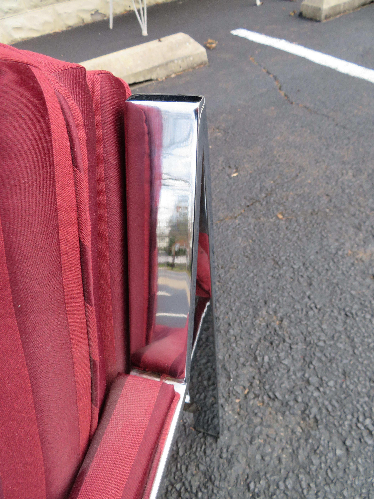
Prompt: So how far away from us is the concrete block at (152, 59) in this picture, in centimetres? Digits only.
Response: 268.4

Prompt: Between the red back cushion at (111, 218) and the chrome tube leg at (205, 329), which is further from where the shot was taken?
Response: chrome tube leg

